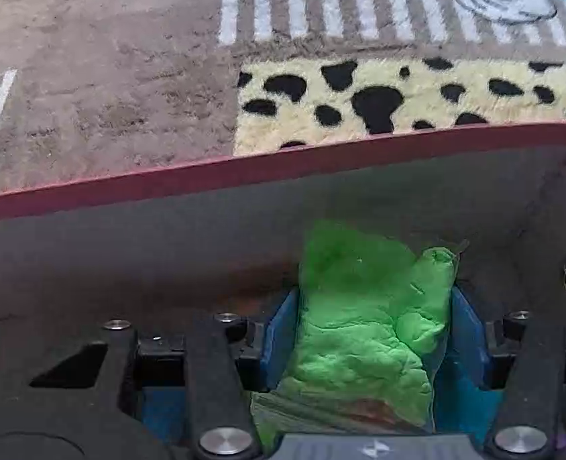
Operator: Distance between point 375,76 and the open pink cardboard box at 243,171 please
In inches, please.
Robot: 6.9 in
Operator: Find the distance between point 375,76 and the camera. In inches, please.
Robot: 11.5 in
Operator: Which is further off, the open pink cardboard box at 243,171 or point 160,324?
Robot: point 160,324
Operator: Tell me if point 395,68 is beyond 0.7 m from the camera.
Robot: no
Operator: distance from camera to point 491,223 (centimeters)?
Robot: 19.7 cm
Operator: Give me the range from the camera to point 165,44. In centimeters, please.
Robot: 32.0 cm
